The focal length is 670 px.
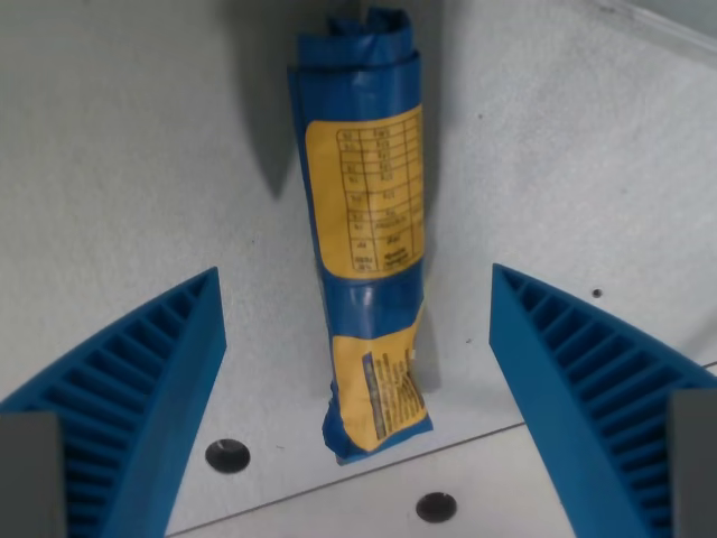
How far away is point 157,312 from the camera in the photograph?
0.421ft

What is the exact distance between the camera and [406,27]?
180 mm

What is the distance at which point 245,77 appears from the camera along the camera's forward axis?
211 millimetres

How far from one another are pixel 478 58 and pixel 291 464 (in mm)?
177

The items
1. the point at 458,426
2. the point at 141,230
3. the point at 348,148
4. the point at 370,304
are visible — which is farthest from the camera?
the point at 458,426

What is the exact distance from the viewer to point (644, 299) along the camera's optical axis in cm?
25.3

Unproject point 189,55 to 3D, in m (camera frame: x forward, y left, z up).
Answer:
(0.207, 0.052, 0.067)

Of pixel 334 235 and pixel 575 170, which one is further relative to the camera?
pixel 575 170

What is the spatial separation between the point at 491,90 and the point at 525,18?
23 mm

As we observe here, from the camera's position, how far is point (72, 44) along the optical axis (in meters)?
0.205

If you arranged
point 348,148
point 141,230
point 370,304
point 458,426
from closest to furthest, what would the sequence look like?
point 348,148, point 370,304, point 141,230, point 458,426

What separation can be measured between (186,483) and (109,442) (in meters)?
0.199

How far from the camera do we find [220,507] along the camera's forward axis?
11.63 inches

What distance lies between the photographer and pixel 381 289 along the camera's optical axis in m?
0.210

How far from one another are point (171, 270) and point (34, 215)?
48mm

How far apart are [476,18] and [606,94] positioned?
0.049m

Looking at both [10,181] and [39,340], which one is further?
[39,340]

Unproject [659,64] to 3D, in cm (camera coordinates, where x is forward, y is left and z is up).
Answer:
(21.3, -9.3, 6.6)

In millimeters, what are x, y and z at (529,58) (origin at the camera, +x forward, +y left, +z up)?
(211, -52, 67)

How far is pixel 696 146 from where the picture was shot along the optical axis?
226 millimetres

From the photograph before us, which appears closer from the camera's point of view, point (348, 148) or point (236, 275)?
point (348, 148)

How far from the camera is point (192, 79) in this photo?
211 mm

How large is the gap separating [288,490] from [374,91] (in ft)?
0.602
